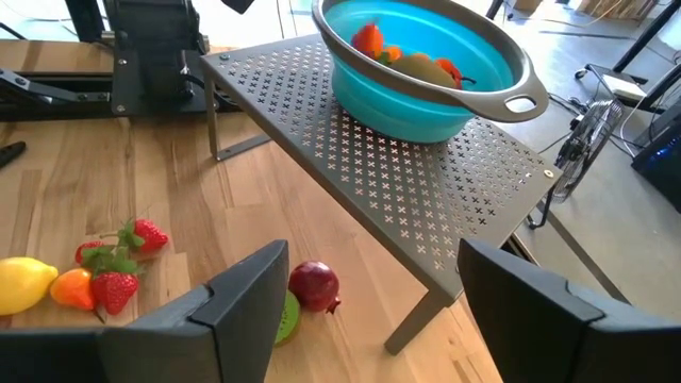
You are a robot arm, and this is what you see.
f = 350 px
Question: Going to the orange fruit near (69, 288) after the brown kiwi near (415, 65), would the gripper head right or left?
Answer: left

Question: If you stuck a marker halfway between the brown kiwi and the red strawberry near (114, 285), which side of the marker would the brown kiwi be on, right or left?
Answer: right

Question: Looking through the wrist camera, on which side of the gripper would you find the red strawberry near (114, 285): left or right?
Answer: left

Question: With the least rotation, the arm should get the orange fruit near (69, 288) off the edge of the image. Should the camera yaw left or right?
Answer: right

